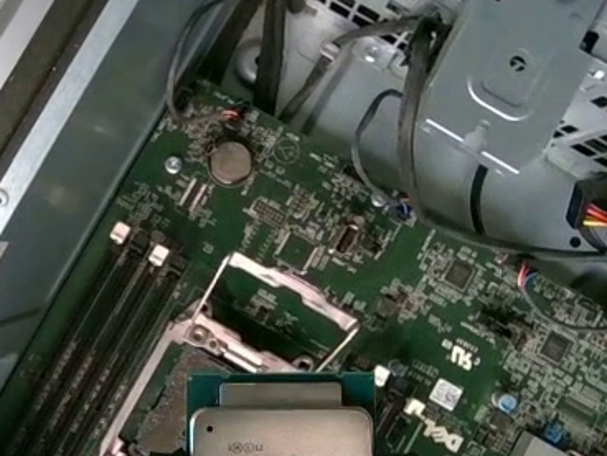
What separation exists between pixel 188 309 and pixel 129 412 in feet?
0.183

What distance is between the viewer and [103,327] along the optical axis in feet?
0.997

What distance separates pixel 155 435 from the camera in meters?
0.303

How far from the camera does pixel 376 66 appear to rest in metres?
0.337

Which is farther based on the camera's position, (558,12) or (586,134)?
(586,134)

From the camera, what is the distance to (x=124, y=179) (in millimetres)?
310

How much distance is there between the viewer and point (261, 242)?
12.40 inches

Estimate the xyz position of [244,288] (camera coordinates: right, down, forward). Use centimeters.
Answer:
(-2.9, 2.9, 31.3)

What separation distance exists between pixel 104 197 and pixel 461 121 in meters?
0.164

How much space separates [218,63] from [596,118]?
17.8cm

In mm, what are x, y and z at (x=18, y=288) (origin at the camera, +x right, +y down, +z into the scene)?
(-109, 23, 242)

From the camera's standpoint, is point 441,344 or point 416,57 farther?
point 441,344

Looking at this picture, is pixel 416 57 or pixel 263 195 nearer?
pixel 416 57

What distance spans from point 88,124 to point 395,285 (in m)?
0.169

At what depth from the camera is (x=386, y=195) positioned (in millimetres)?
317

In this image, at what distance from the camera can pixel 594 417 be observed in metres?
0.329

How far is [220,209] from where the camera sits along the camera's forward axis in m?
0.313
